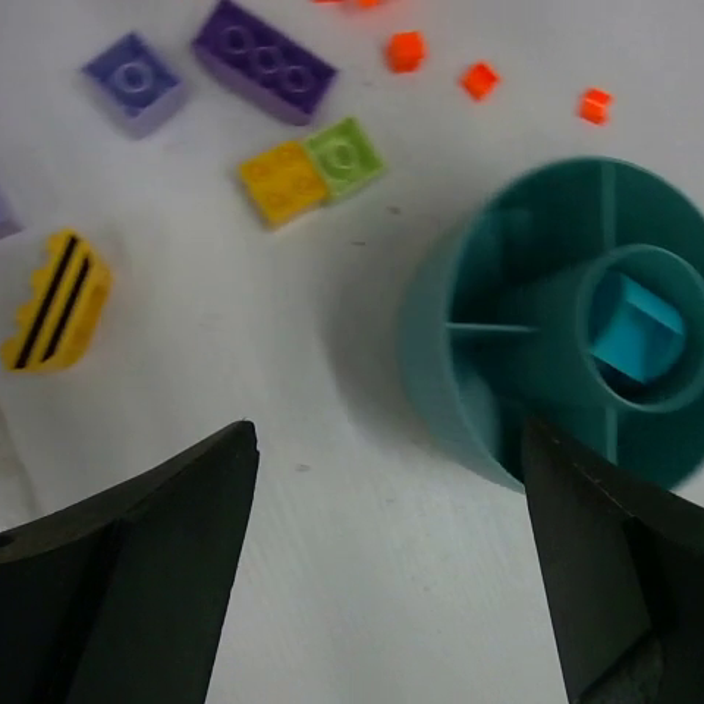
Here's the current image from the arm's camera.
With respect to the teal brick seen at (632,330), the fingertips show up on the left side of the frame.
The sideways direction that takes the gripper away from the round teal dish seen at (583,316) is left.
